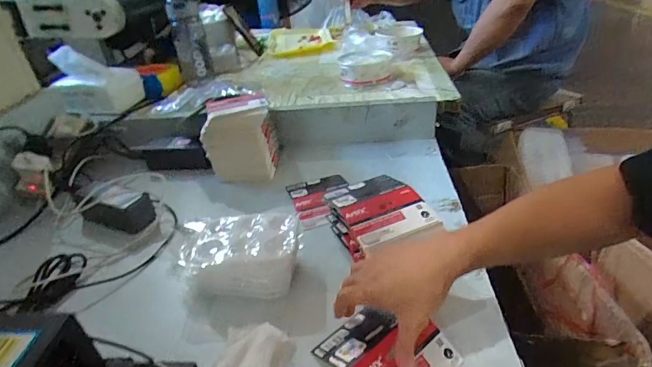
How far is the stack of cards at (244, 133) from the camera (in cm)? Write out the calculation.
Edges: (241, 95), (240, 182)
True size ≈ 15.8 cm
Size in the image = √((241 − 240)² + (182 − 95)²) = 87 px
Focal length ≈ 390 px
Distance from the camera = focal length × true size / size in the image = 390 × 15.8 / 87 = 70.8 cm
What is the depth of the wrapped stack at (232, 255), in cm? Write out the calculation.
Edges: (179, 255), (297, 255)
True size ≈ 14.8 cm
Size in the image = 297 − 179 = 118 px
Distance from the camera = focal length × true size / size in the image = 390 × 14.8 / 118 = 48.9 cm
